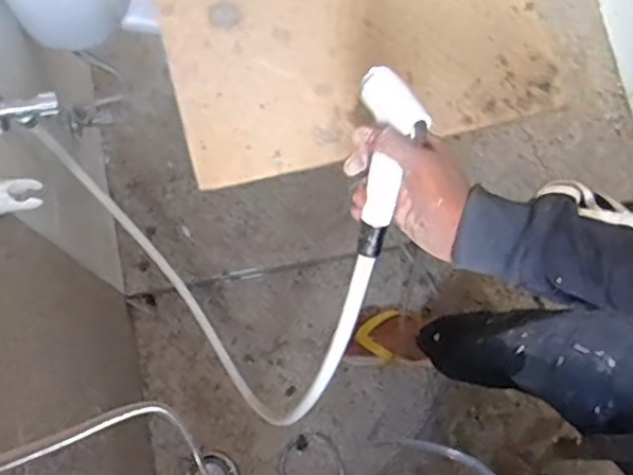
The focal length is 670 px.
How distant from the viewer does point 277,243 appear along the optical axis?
4.124ft

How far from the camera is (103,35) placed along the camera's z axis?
2.941ft

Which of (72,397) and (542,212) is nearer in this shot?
(542,212)

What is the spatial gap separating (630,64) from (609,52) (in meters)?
0.050

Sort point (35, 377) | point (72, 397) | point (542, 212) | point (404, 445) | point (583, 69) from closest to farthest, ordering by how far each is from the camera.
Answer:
point (542, 212) → point (35, 377) → point (72, 397) → point (404, 445) → point (583, 69)

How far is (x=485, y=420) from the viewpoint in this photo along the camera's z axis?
1215mm

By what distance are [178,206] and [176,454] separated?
0.457m

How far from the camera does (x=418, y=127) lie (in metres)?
0.483

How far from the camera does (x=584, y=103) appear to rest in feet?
4.395

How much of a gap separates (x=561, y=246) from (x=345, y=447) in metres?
0.844

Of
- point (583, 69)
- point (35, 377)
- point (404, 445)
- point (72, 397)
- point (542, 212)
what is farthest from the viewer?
point (583, 69)

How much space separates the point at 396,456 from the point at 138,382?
48.2 cm

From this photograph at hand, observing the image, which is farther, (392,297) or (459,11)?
(392,297)

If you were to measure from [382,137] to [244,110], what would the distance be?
1.227 feet

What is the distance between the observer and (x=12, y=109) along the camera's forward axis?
0.724 meters

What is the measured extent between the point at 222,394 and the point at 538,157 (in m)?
0.752

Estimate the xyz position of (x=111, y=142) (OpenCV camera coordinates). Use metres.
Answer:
(-0.392, -0.180, 1.292)

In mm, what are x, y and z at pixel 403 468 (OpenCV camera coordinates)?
(157, 418, 1189)

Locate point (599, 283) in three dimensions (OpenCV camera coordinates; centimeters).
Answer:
(19.0, 3.1, 45.2)

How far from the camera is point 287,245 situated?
1259 mm

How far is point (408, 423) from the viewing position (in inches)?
47.82

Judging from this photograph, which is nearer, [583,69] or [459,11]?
[459,11]

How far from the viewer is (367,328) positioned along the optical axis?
3.892ft
